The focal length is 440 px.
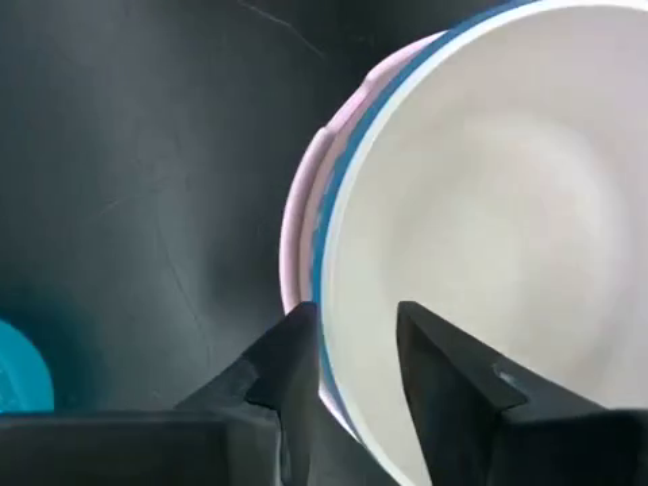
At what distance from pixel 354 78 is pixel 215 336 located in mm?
157

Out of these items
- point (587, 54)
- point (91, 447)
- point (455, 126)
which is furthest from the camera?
point (455, 126)

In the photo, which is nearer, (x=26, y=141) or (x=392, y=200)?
(x=392, y=200)

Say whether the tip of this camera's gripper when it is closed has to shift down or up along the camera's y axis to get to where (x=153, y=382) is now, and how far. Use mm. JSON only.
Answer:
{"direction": "down", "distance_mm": 53}

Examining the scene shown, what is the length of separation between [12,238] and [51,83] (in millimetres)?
83

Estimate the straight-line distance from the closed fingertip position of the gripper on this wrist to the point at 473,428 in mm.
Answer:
47

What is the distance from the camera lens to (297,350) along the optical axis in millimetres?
78

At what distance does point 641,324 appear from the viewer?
17.8 centimetres

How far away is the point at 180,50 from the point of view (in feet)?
0.758

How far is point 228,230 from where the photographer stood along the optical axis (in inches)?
9.08

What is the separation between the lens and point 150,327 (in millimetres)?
226

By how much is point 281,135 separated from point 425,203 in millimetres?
89

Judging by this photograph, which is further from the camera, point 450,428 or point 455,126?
point 455,126

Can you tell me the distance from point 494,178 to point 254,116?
12.6 cm

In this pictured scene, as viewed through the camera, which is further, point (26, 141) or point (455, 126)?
point (26, 141)

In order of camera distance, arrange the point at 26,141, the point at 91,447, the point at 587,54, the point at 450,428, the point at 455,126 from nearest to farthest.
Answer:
the point at 91,447 → the point at 450,428 → the point at 587,54 → the point at 455,126 → the point at 26,141

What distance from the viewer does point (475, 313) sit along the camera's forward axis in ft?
0.636

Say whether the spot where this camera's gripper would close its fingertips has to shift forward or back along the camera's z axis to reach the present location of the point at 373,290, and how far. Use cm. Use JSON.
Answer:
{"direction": "forward", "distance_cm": 7.4}

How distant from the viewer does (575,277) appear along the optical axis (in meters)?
0.193

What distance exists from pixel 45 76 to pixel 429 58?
0.208m

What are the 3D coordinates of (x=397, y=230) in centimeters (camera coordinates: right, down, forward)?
(3.1, -0.5, 18.8)

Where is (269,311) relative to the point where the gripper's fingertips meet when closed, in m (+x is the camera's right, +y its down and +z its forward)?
(-0.037, 0.016, 0.122)

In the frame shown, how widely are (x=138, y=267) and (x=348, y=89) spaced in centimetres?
14.7

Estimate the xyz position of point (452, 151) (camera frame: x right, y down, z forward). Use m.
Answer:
(0.054, -0.038, 0.185)

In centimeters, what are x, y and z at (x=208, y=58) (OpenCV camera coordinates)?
(-6.2, -9.8, 23.2)

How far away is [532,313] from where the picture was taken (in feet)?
0.632

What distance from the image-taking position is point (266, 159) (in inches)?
9.18
